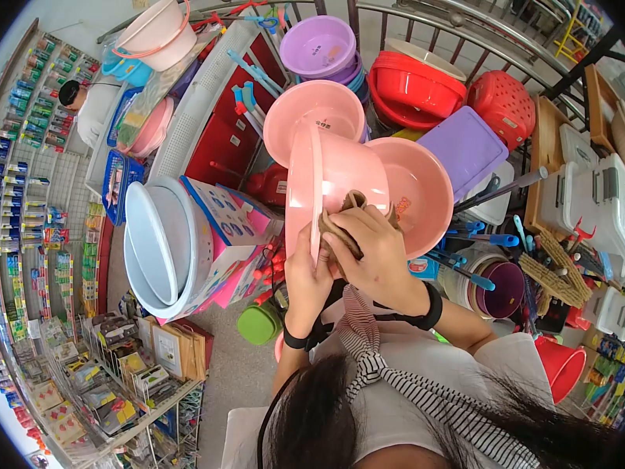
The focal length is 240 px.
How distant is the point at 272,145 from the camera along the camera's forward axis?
756 millimetres

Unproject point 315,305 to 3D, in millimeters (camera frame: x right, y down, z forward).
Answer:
(4, 94, 309)

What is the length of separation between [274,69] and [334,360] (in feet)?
4.864

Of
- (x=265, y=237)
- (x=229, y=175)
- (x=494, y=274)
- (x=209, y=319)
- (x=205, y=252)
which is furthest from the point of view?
(x=209, y=319)

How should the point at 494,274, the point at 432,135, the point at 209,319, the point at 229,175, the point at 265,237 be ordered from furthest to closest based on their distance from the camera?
the point at 209,319
the point at 229,175
the point at 265,237
the point at 432,135
the point at 494,274

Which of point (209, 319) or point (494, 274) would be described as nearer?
point (494, 274)

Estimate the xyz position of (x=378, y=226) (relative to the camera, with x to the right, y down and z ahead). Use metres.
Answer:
(0.072, -0.009, 0.252)

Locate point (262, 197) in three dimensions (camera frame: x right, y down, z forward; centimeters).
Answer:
(-30.4, -22.5, 142.4)

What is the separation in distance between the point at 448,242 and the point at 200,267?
122.5cm

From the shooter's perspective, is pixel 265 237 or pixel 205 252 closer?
pixel 205 252

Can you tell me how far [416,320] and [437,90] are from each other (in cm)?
78.9

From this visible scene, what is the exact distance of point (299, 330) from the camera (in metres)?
0.316

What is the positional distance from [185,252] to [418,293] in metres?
0.503

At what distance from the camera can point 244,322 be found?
1.249m

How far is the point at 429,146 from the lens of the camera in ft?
2.548

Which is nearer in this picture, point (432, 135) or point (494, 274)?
point (494, 274)

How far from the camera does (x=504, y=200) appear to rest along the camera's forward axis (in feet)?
2.705

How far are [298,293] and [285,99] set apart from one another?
67.2 centimetres

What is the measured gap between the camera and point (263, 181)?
1412 millimetres

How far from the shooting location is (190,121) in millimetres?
819

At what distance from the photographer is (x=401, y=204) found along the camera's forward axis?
2.387 feet

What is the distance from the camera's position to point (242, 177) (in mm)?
1347

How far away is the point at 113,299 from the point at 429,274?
2999 mm
